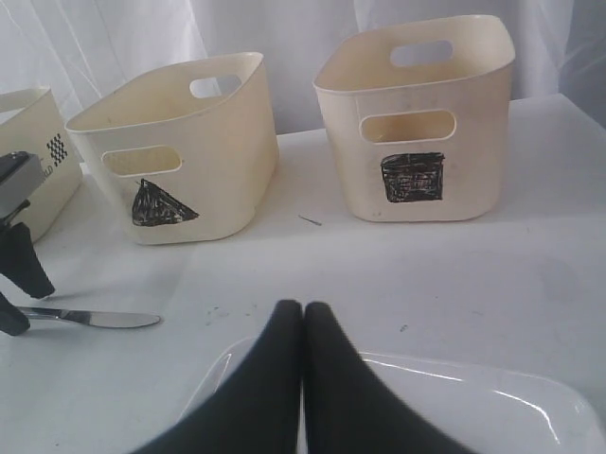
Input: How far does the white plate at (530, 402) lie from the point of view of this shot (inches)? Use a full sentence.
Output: Looking through the camera, the white plate at (530, 402) is about 12.1in away.
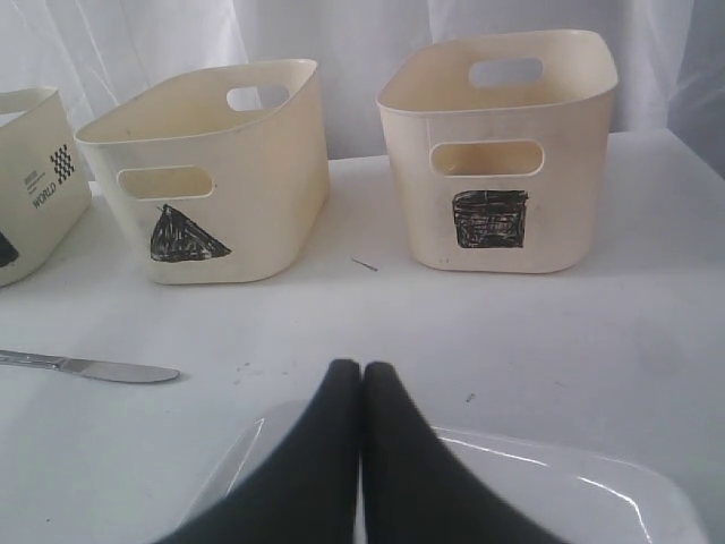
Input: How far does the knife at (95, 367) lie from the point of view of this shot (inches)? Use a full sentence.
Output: Looking through the camera, the knife at (95, 367) is about 19.1in away.
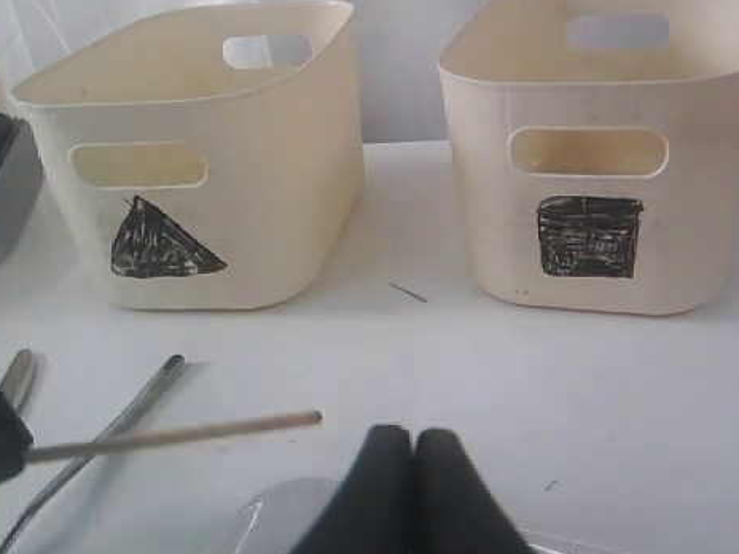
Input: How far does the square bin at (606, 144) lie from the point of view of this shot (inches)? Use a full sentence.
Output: Looking through the camera, the square bin at (606, 144) is about 22.3in away.
